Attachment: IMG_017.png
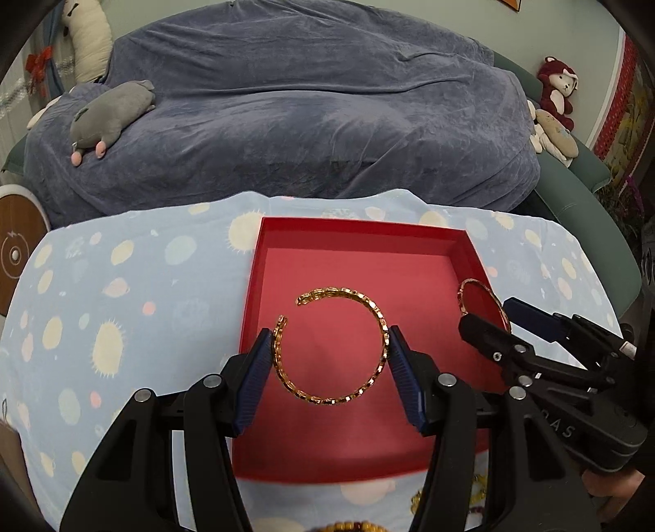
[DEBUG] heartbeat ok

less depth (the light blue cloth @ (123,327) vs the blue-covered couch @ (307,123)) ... the light blue cloth
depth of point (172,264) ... 265 mm
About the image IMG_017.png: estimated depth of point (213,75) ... 754 mm
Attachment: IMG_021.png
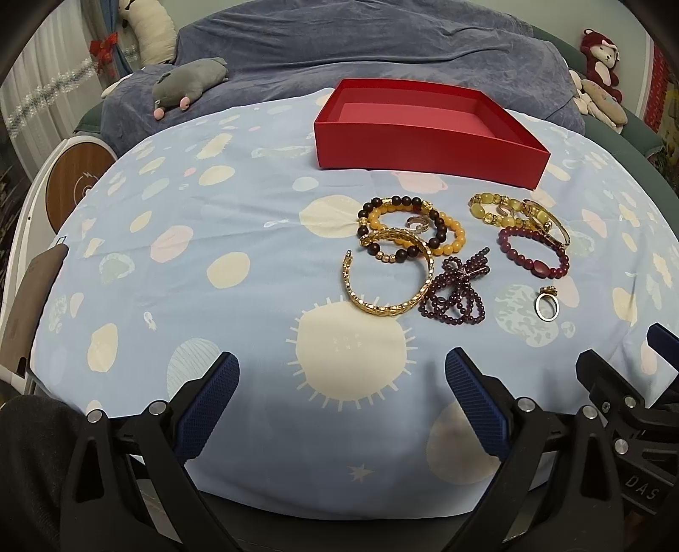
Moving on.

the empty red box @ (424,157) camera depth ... 224 mm
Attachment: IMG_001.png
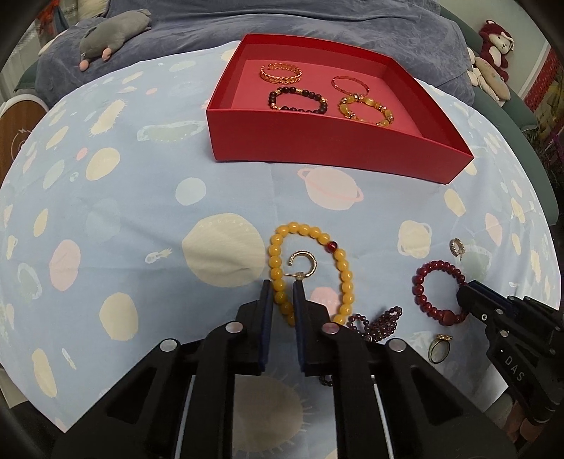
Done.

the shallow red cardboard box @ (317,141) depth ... 147 mm
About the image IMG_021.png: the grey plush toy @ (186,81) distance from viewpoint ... 698 mm
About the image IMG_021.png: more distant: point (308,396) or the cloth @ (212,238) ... the cloth @ (212,238)
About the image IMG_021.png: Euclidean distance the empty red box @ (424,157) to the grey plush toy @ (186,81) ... 1083 mm
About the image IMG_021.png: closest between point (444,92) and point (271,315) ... point (271,315)
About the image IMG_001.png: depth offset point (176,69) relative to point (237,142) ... 101 mm
